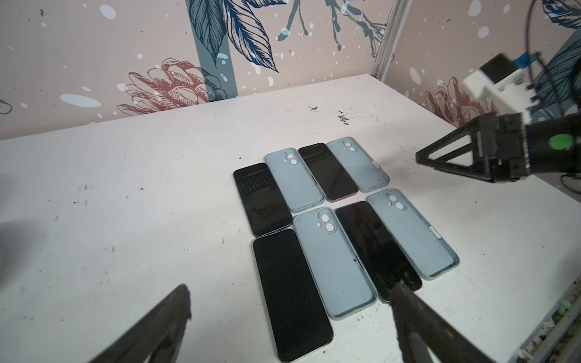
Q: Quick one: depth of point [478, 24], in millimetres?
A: 522
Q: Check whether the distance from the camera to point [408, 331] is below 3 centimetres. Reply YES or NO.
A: NO
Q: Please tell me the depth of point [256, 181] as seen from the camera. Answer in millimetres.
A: 396
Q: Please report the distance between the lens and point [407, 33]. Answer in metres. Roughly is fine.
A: 0.69
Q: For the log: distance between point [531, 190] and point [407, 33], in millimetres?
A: 557
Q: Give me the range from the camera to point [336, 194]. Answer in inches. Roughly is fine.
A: 15
